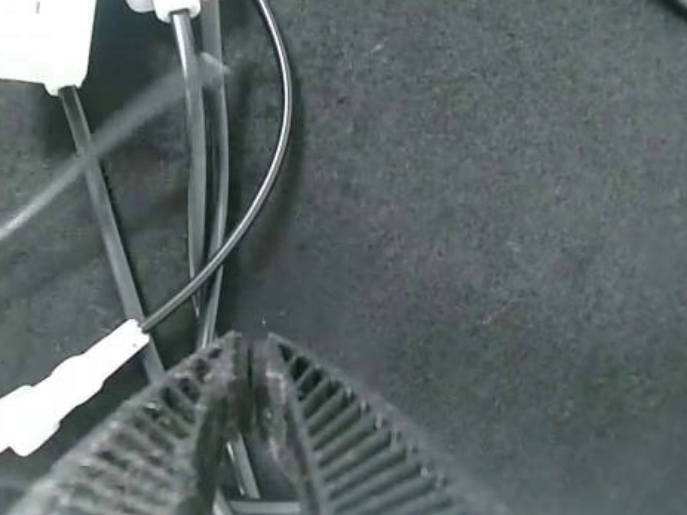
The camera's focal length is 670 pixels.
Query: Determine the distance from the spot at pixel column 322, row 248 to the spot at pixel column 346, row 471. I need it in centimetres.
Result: around 8.9 cm
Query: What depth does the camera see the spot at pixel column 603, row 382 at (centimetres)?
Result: around 17.5 cm
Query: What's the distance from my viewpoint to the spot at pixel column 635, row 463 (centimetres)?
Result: around 17.2 cm
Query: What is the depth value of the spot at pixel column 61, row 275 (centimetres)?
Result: around 17.7 cm
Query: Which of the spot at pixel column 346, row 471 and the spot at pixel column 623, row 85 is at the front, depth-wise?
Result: the spot at pixel column 346, row 471
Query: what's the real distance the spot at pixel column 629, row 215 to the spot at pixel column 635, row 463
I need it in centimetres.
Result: around 6.3 cm
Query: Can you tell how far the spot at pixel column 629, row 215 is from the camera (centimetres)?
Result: around 18.1 cm
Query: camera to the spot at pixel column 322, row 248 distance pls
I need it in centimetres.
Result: around 17.9 cm
